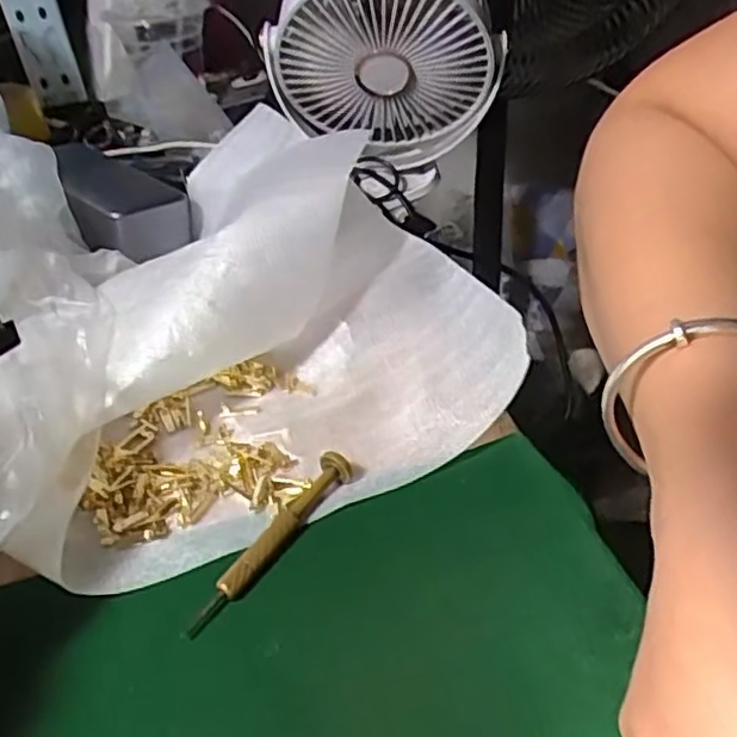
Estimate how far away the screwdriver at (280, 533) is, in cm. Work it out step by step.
Edges: (345, 457), (193, 638)
Real span across the view ≈ 9.3 cm
Span in pixels = √((345 - 193)² + (638 - 457)²) = 236 px
Focal length ≈ 740 px
Distance = focal length × real span / span in pixels = 740 × 9.3 / 236 = 29.2 cm
